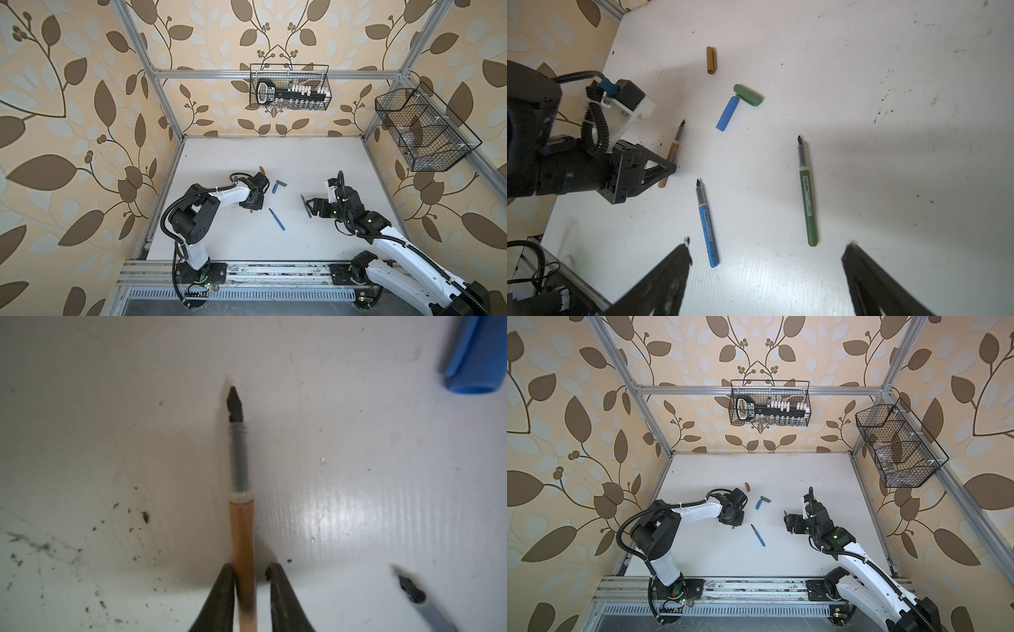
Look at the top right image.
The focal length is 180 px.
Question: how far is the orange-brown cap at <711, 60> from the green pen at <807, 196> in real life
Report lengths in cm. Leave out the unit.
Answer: 29.8

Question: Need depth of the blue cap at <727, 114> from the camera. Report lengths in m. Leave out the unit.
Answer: 0.291

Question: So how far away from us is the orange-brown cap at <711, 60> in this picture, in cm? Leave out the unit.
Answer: 34.1

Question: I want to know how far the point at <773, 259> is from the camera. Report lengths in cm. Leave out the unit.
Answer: 21.6

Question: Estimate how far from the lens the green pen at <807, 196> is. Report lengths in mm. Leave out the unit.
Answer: 206

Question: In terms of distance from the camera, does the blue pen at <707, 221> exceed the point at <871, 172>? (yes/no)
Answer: yes

